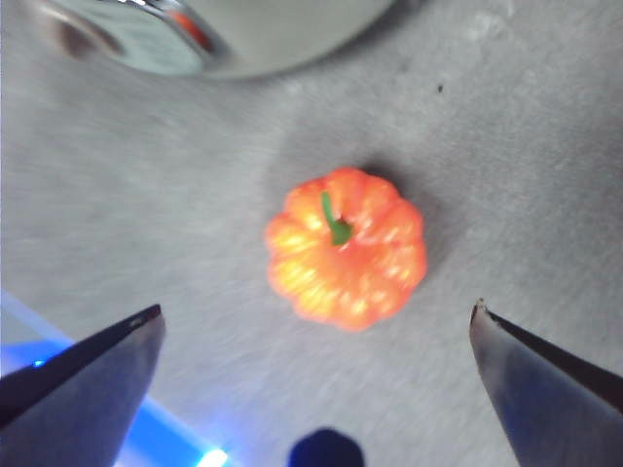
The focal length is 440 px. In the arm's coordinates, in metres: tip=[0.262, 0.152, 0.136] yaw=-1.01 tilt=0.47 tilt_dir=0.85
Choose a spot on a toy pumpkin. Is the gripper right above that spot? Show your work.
Toy pumpkin: at (346, 248)
Where the gripper would land: (340, 298)
Gap right in the picture ~ 0.002 m
Gap up in the picture ~ 0.025 m
Picture right, in the arm's axes = (cos(yaw), sin(yaw)) = (cos(-1.01), sin(-1.01)) = (0.532, -0.847)
Picture up, in the arm's axes = (-sin(yaw), cos(yaw)) = (0.847, 0.532)
Move = gap right * picture right + gap up * picture up = 0.002 * (0.532, -0.847) + 0.025 * (0.847, 0.532) = (0.022, 0.012) m
Goal = tip + move = (0.262, 0.152) + (0.022, 0.012) = (0.284, 0.164) m
Distance to move = sqrt(0.022**2 + 0.012**2) = 0.025 m
Lined up (within 0.02 m)? 0.025 >= 0.02, so no
